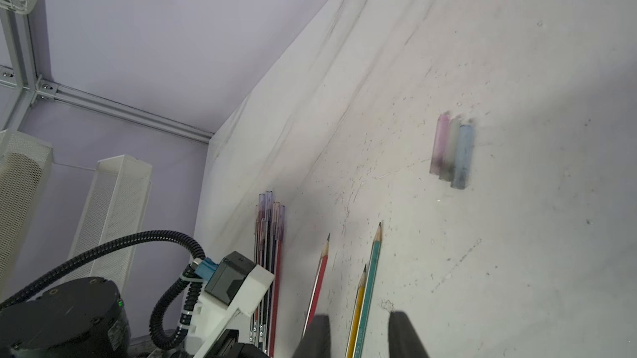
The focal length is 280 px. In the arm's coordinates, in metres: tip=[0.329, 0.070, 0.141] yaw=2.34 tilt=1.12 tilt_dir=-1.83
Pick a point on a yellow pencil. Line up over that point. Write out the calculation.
Yellow pencil: pixel (361, 286)
Spot straight below the gripper: (507, 317)
Error right in the picture ≈ -0.124 m
Error up in the picture ≈ 0.020 m
Picture right, in the arm's axes = (cos(yaw), sin(yaw)) = (cos(2.34), sin(2.34)) = (-0.696, 0.718)
Picture up, in the arm's axes = (-sin(yaw), cos(yaw)) = (-0.718, -0.696)
Move = error right × picture right + error up × picture up = -0.124 × (-0.696, 0.718) + 0.020 × (-0.718, -0.696) = (0.072, -0.103) m
New position = tip + move = (0.329, 0.070) + (0.072, -0.103) = (0.401, -0.033) m
Distance to move = √(0.072² + (-0.103)²) = 0.126 m
Lined up before the move (within 0.02 m)? 0.126 ≥ 0.02, so no
